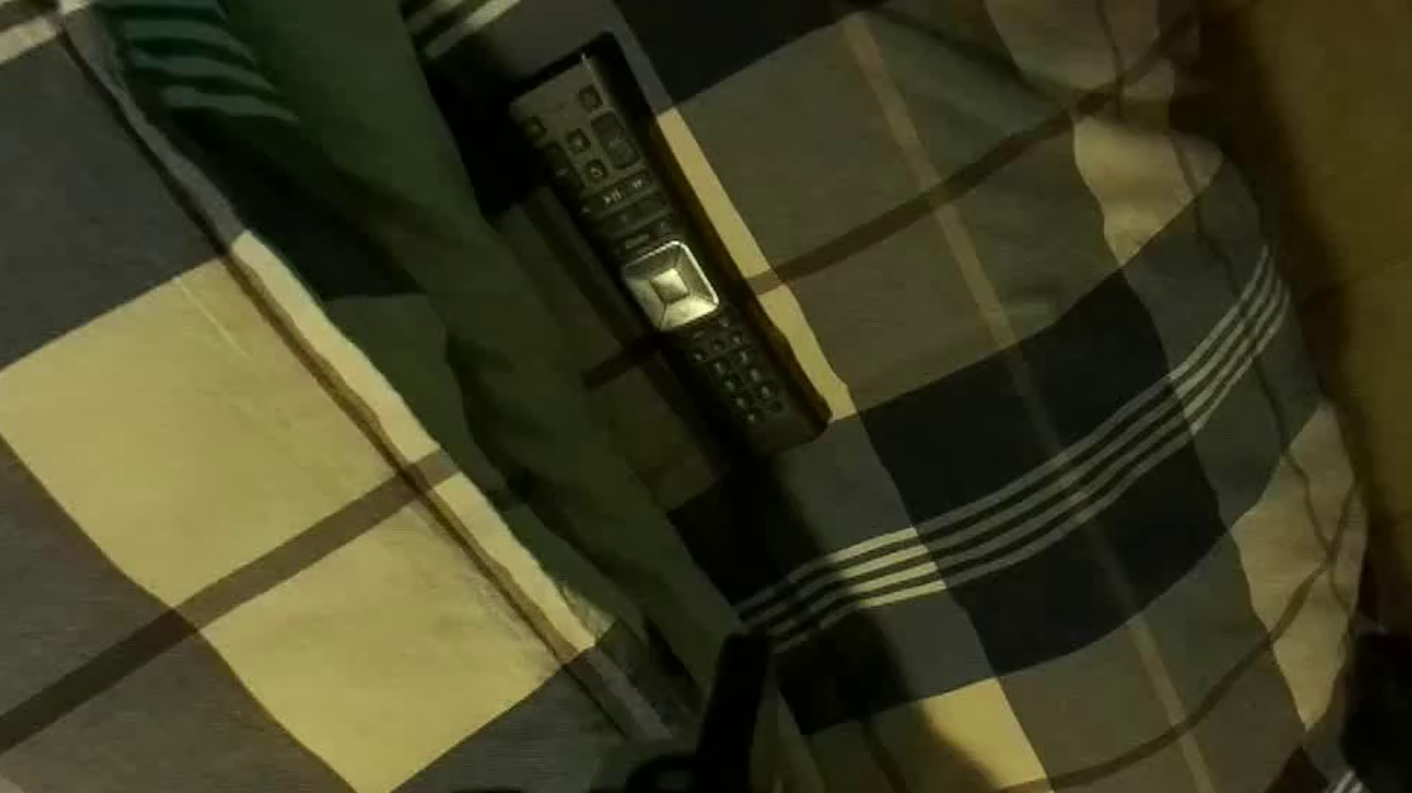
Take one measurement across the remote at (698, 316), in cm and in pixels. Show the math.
Real size ≈ 19.2 cm
Edge pixels: (550, 69), (779, 451)
Size in pixels = √((779 − 550)² + (451 − 69)²) = 445 px
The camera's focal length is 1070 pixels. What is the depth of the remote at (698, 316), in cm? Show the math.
Depth = focal length × real size / size in pixels = 1070 × 19.2 / 445 = 46.2 cm
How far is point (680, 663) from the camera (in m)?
0.503
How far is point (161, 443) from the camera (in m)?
0.295
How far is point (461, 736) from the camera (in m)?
0.331
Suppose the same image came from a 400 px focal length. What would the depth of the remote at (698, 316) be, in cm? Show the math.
Depth = focal length × real size / size in pixels = 400 × 19.2 / 445 = 17.3 cm
